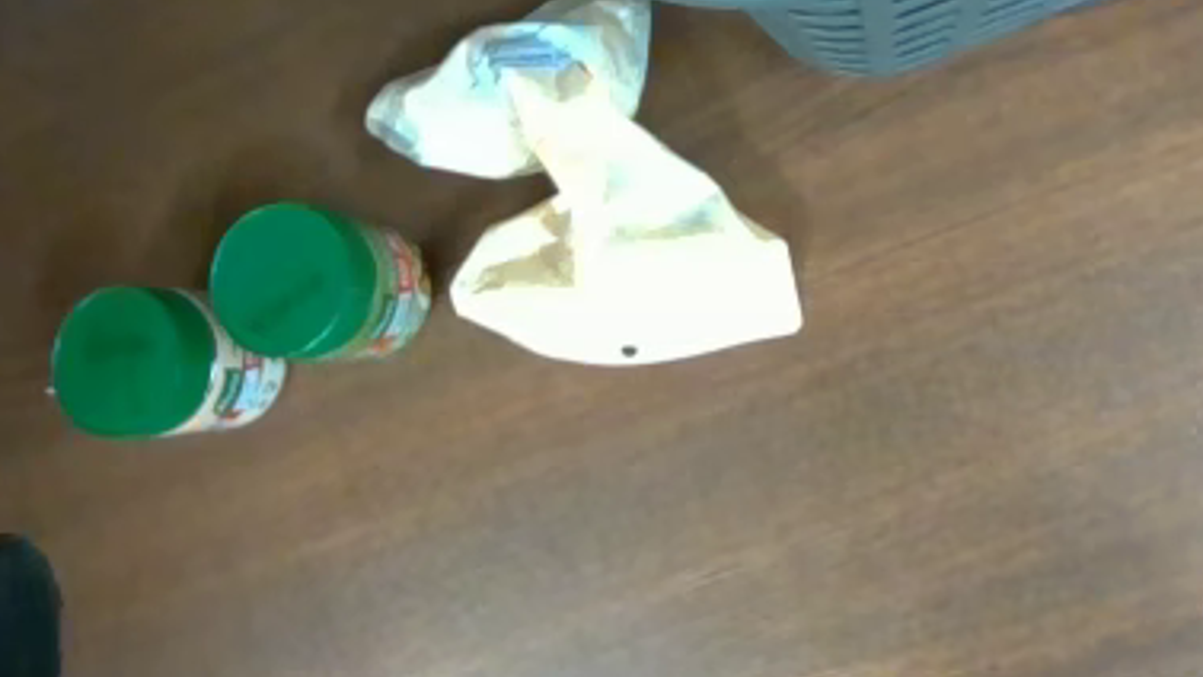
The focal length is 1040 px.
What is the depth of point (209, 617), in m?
0.515
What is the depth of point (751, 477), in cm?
46.6
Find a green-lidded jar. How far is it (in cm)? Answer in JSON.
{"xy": [320, 289], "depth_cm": 43.0}
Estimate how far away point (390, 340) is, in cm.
47.7
